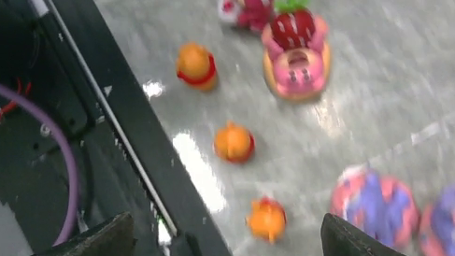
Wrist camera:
Aligning the TCP with the orange toy at pixel (196, 66) requires a shift to the left.
Counting only the direction the gripper points, the orange toy at pixel (196, 66) is ahead of the jaw tips by 15.1 centimetres.
Measured against the pink-and-red toy at pixel (246, 4) and the strawberry toy at pixel (293, 25), the gripper tips sit closer to the strawberry toy.
